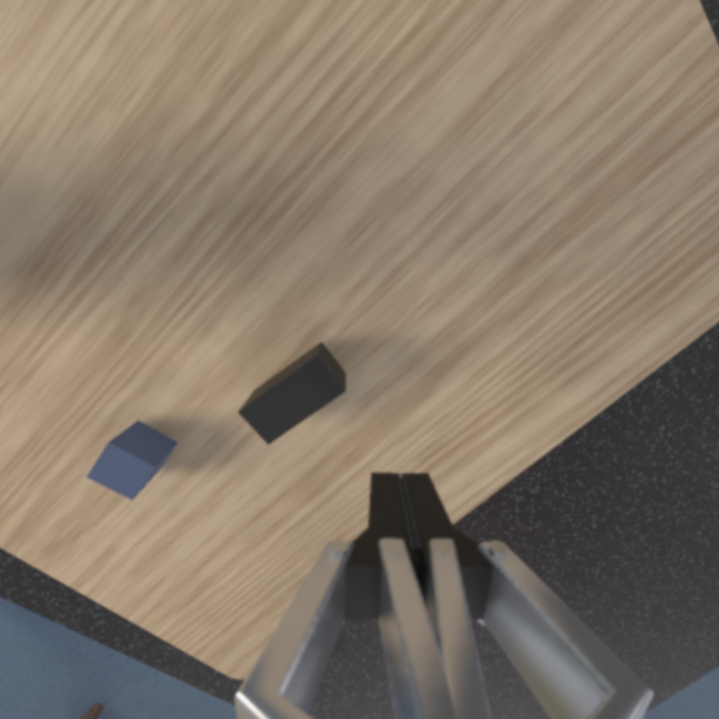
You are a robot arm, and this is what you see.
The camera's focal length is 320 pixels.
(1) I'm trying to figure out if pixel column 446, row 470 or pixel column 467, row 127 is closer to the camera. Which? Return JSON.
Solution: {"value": "pixel column 467, row 127"}
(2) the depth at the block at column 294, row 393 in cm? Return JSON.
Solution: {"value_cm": 18.0}
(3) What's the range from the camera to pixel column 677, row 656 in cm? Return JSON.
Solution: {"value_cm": 31.1}
